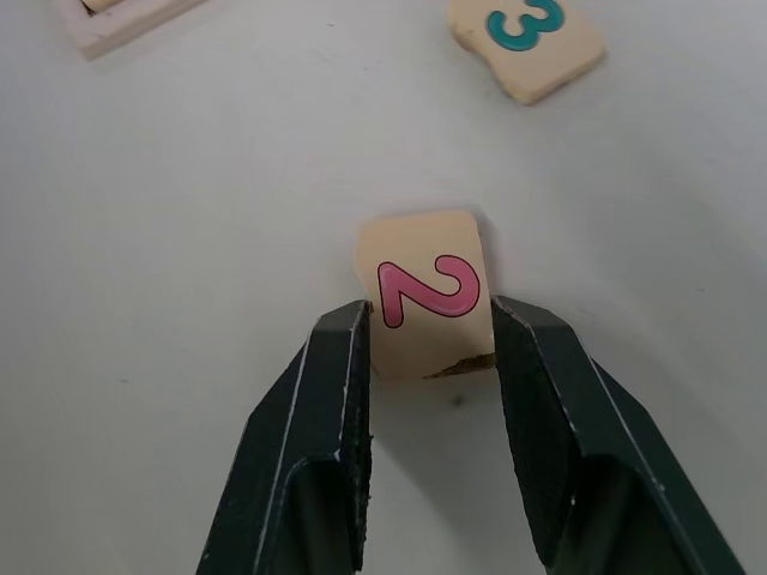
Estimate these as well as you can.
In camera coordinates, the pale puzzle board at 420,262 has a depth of 10.3 centimeters.
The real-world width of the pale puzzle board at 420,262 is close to 2.5 centimeters.
